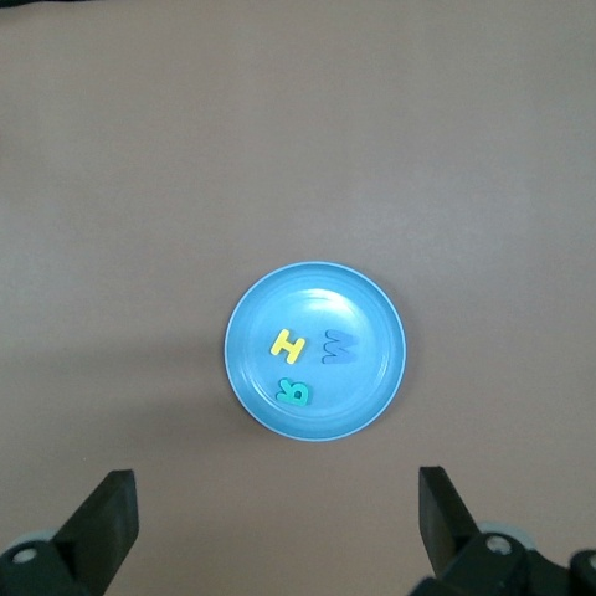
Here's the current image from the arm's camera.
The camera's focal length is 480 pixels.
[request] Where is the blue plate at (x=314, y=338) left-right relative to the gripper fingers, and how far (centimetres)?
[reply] right: 1.9
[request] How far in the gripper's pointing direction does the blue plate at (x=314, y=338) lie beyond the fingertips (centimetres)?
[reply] 37.6
